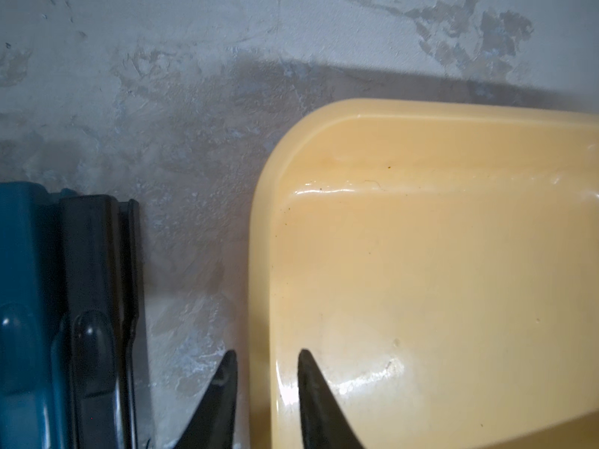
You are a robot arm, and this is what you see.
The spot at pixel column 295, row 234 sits 16.1 centimetres from the camera.
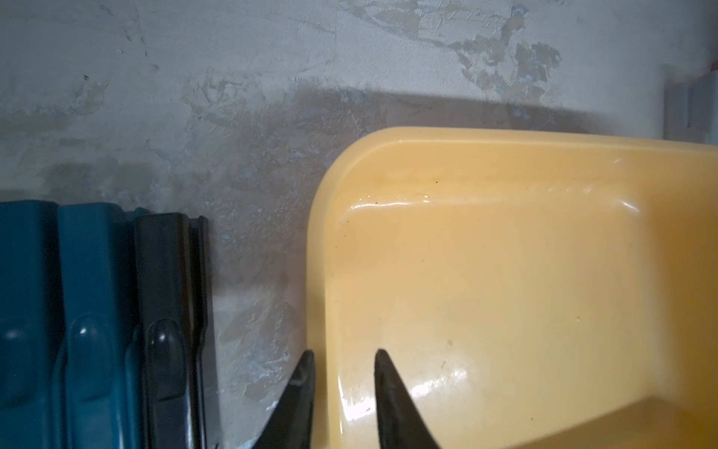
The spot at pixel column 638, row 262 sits 21.4 centimetres from the camera.
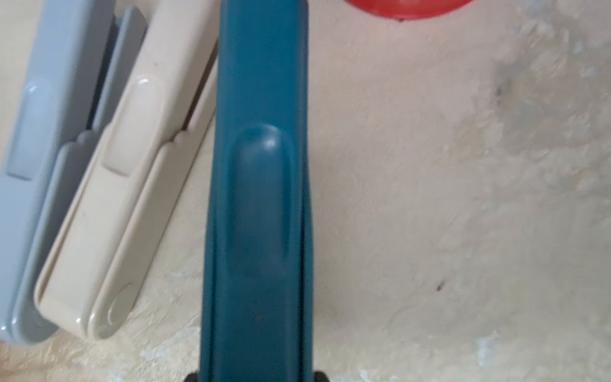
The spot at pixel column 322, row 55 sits 15.9 centimetres from the camera.
